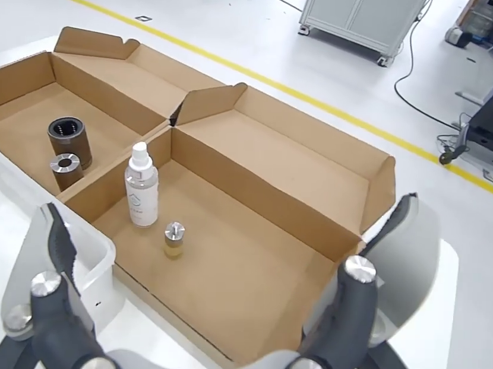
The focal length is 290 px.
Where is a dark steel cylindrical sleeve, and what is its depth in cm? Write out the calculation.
Pixel: (68, 134)
Opposite edges: (53, 148), (87, 140)
Size in the image = sqrt((87 - 53)**2 + (148 - 140)**2) = 35 px
Physical size ~ 4.7 cm
Distance from the camera = focal length * physical size / size in the image = 290 * 4.7 / 35 = 38.9 cm
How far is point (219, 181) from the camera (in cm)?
45.6
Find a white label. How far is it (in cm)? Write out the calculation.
Pixel: (142, 200)
Opposite edges: (128, 204), (157, 204)
Size in the image = 157 - 128 = 29 px
Physical size ~ 3.7 cm
Distance from the camera = focal length * physical size / size in the image = 290 * 3.7 / 29 = 37.0 cm
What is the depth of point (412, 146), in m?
1.668
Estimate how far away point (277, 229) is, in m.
0.428
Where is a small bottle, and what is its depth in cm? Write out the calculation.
Pixel: (142, 176)
Opposite edges: (125, 184), (157, 184)
Size in the image = 157 - 125 = 32 px
Physical size ~ 3.7 cm
Distance from the camera = focal length * physical size / size in the image = 290 * 3.7 / 32 = 33.5 cm
